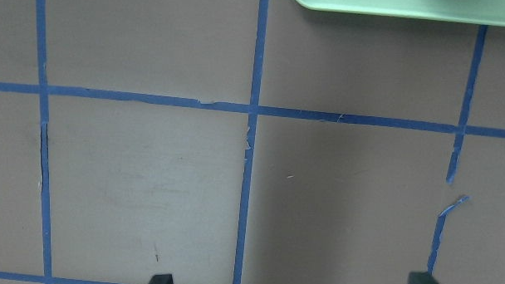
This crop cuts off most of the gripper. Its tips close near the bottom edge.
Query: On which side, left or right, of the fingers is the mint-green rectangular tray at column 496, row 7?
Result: Right.
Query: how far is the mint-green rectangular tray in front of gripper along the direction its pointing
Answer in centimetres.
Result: 30.0 centimetres.
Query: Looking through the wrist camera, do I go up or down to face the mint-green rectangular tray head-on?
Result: Up.
